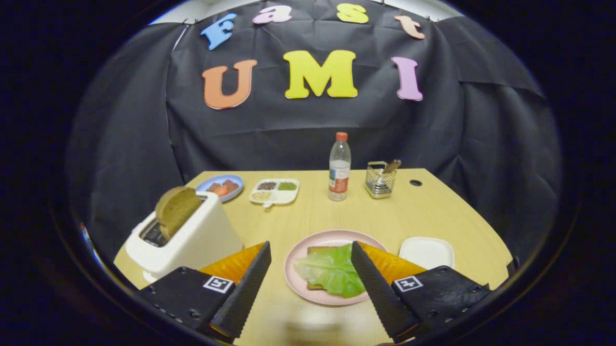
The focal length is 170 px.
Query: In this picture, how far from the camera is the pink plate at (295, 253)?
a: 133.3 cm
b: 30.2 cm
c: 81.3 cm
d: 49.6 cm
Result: b: 30.2 cm
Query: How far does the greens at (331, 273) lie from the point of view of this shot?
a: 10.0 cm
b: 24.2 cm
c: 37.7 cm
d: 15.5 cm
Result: b: 24.2 cm
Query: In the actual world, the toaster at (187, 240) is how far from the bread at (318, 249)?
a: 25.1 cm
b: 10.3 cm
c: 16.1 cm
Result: a: 25.1 cm
